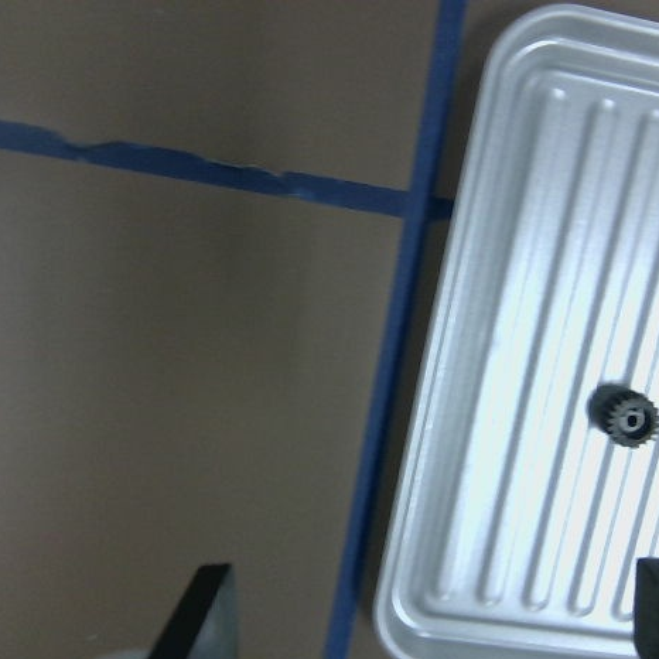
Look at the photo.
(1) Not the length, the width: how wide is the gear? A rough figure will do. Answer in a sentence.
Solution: I'd say 20mm.
